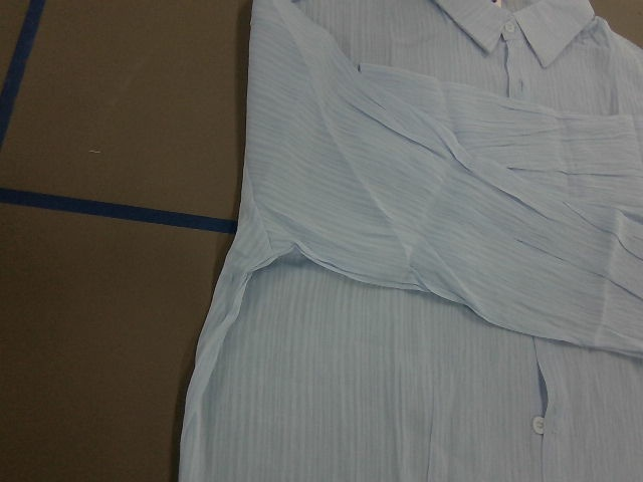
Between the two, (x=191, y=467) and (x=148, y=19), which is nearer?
(x=191, y=467)

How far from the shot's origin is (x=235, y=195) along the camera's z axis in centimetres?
34.0

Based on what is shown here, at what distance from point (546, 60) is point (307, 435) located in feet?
1.353

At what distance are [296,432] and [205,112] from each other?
0.238 meters

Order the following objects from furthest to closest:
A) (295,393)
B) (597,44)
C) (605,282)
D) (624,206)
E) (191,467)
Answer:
(597,44), (624,206), (605,282), (295,393), (191,467)

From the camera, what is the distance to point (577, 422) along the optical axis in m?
0.358

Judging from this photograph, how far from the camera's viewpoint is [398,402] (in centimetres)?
32.7

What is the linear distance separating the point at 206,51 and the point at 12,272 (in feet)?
0.695

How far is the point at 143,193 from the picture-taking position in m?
0.323

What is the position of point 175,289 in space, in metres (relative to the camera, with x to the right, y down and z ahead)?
(-0.097, 0.031, 0.311)

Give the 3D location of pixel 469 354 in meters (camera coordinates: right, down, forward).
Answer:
(0.111, 0.084, 0.352)

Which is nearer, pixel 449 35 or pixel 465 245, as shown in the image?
pixel 465 245

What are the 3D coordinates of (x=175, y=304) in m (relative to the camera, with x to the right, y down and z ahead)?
(-0.096, 0.040, 0.308)

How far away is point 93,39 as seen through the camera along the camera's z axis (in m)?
0.345

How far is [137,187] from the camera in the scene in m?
0.323

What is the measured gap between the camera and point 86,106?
1.081ft

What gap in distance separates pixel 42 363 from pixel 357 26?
355 millimetres

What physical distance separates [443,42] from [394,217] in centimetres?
18.7

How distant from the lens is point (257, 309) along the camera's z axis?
1.045ft

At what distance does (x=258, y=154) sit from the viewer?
0.352 meters

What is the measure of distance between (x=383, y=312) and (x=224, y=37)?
0.251 meters

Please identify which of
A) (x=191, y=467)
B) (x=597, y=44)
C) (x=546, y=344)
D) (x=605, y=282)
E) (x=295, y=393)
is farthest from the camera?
(x=597, y=44)

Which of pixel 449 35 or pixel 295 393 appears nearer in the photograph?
pixel 295 393
